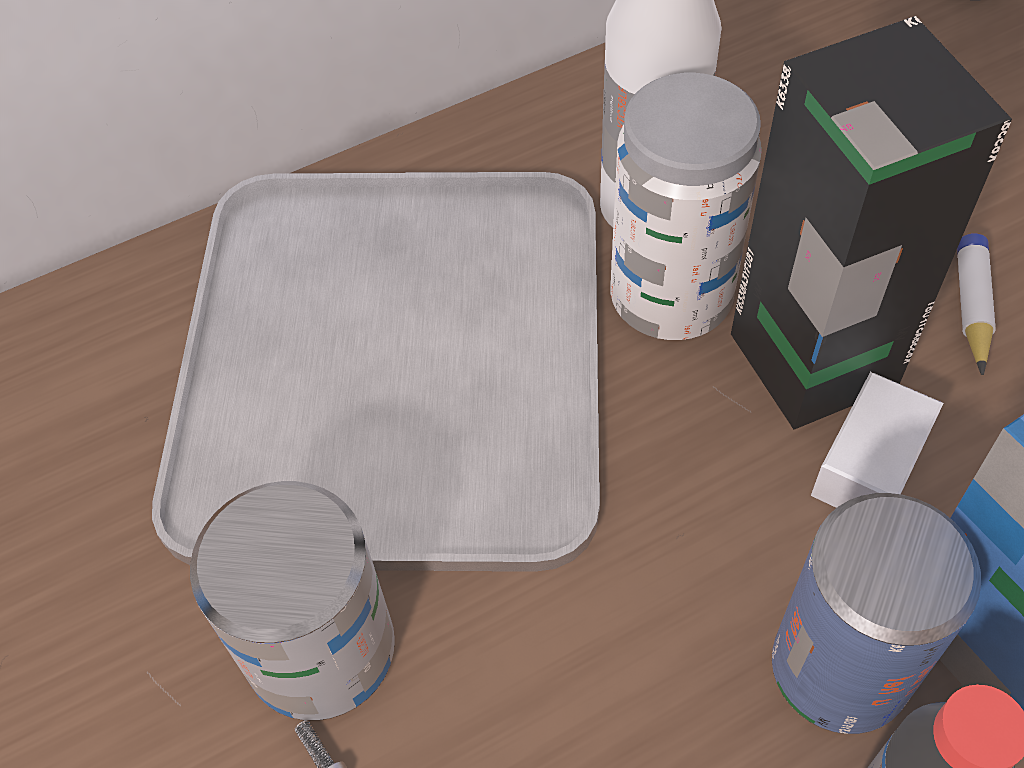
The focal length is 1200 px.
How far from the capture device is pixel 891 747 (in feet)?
1.532

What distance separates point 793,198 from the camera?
1.822 ft

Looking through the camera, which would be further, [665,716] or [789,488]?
[789,488]

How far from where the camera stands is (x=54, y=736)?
577mm

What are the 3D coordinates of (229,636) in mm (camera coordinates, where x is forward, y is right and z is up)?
(492, -115, -103)

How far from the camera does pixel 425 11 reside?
1.008m

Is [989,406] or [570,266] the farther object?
[570,266]

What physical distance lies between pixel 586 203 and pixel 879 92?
0.252 metres

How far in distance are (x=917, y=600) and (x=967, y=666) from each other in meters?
0.115

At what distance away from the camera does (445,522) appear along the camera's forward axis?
0.627 meters

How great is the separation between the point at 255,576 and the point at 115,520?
175 millimetres

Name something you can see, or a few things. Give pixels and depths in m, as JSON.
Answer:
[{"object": "can", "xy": [295, 598], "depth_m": 0.492}, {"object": "bolt", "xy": [315, 746], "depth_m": 0.558}]

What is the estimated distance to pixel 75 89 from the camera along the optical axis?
898 millimetres

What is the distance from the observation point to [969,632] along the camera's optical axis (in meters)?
0.542

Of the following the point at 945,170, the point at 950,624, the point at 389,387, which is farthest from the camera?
the point at 389,387

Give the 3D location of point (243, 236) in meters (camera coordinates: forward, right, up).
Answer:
(0.739, -0.165, 0.090)

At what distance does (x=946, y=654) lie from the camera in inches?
22.48

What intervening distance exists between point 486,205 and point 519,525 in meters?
0.221
